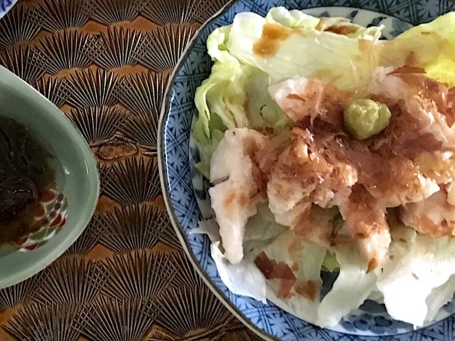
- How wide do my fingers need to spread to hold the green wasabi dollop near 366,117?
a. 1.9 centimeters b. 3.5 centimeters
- a. 1.9 centimeters
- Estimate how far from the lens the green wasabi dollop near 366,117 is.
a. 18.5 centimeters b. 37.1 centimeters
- b. 37.1 centimeters
